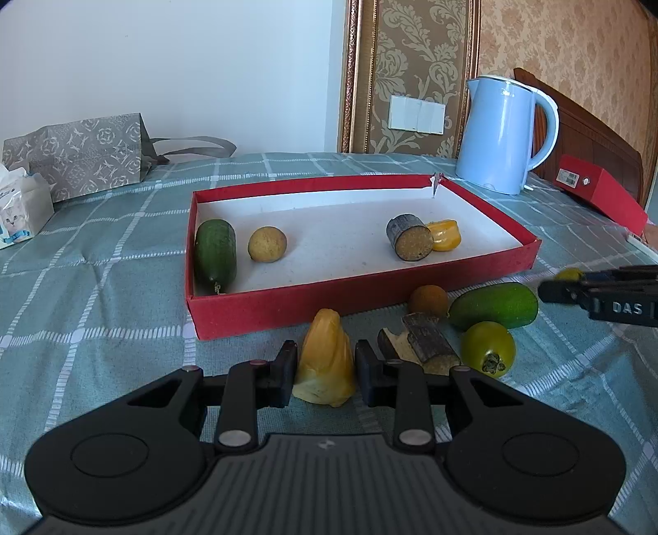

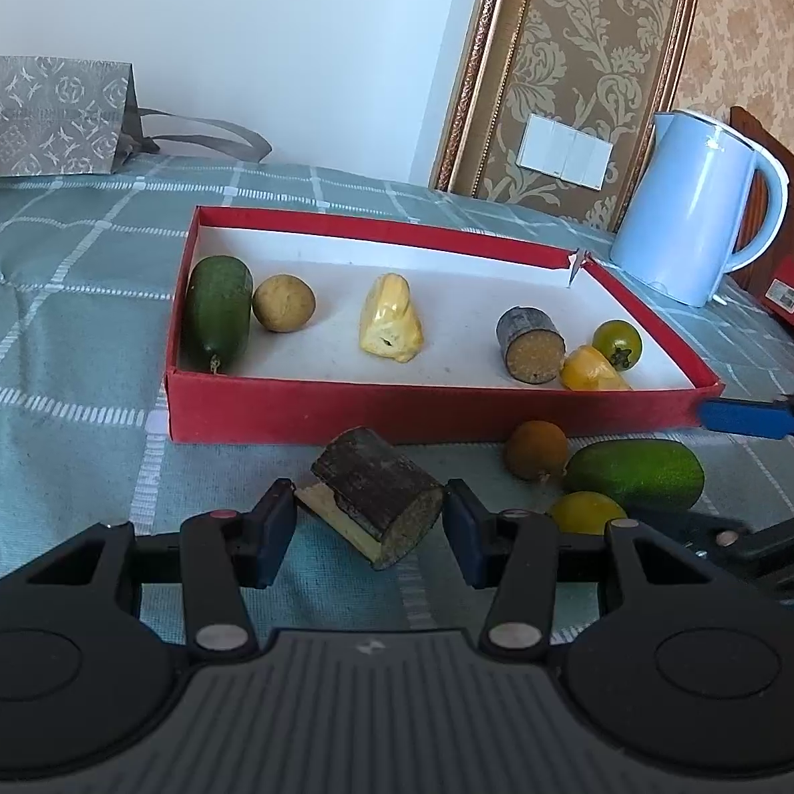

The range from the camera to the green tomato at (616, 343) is 29cm.
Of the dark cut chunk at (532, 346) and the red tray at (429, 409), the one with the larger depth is the dark cut chunk.
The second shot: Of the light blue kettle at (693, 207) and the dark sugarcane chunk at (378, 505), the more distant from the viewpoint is the light blue kettle.
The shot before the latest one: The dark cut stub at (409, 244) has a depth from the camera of 26cm.
